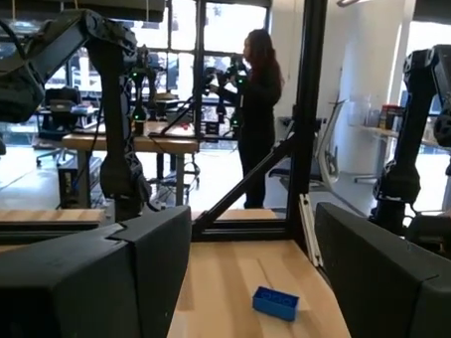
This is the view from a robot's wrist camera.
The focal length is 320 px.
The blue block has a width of 3.6 centimetres.
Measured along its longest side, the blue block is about 6.8 centimetres.
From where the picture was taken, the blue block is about 47.5 centimetres away.
